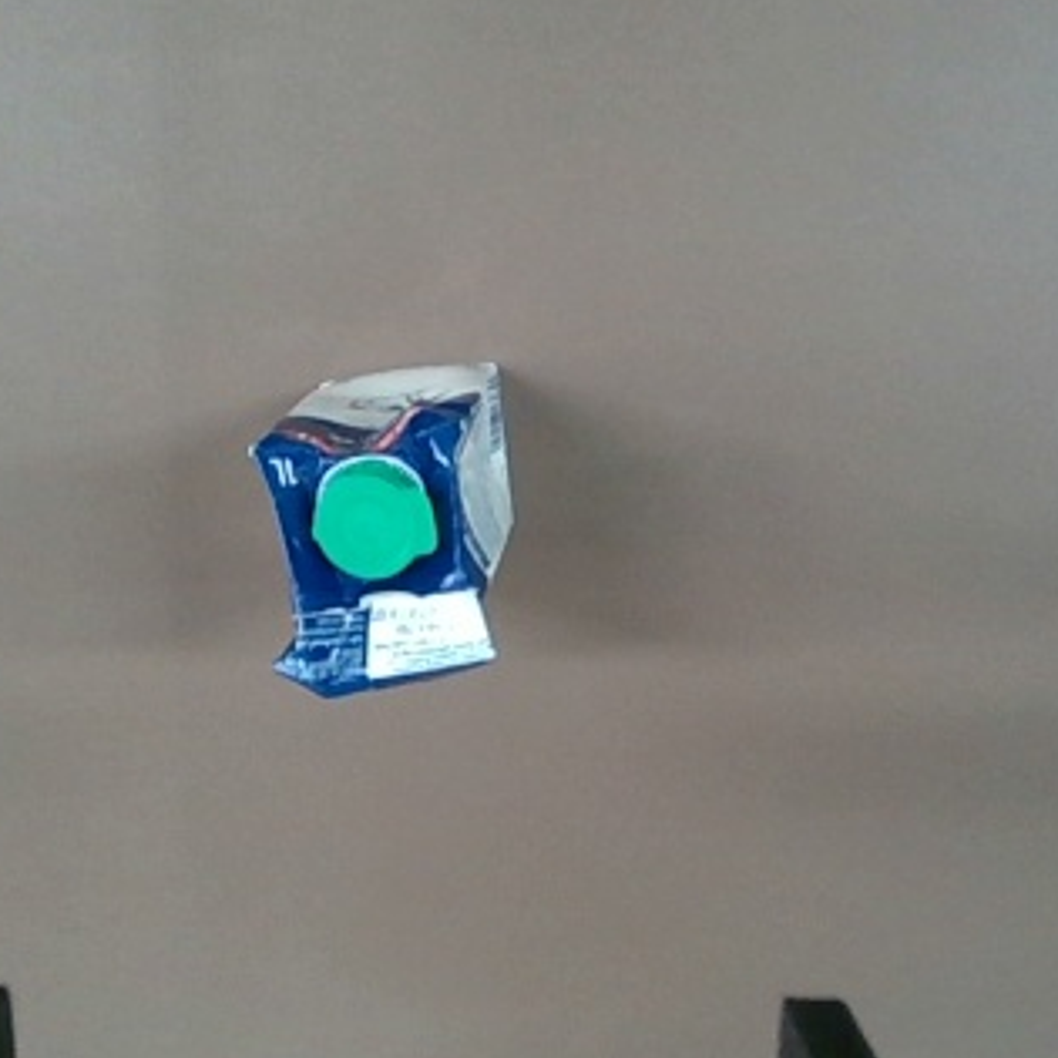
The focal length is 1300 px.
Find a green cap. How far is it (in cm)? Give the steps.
Location: (371, 532)
Edge pixels: (340, 468), (405, 566)
Apparent span = √((405 - 340)² + (566 - 468)²) = 118 px
Actual span ≈ 3.2 cm
Distance from the camera = focal length × actual span / apparent span = 1300 × 3.2 / 118 = 35.3 cm
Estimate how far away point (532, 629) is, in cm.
56.6
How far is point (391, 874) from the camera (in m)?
0.594
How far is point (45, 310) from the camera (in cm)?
53.9
